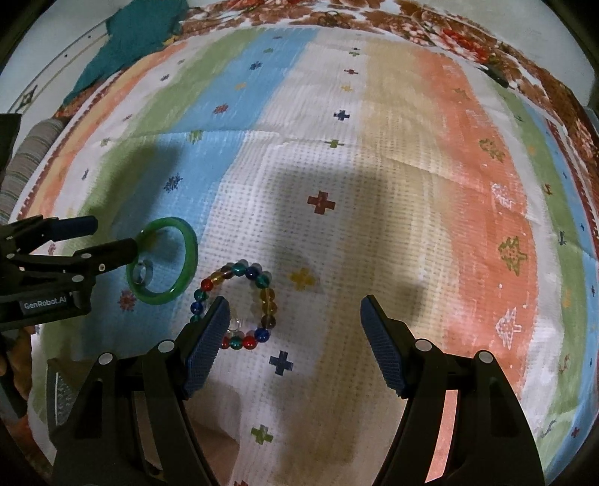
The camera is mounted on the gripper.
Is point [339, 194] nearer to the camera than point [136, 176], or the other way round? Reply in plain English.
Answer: Should be point [339, 194].
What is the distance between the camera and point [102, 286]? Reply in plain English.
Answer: Its depth is about 15.6 centimetres.
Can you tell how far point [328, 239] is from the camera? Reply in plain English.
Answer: Its depth is about 15.9 centimetres.
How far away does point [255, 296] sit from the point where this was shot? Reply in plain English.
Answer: Maybe 14.8 centimetres.
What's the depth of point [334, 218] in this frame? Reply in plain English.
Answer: The depth is 16.3 centimetres.
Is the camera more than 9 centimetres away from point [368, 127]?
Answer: Yes
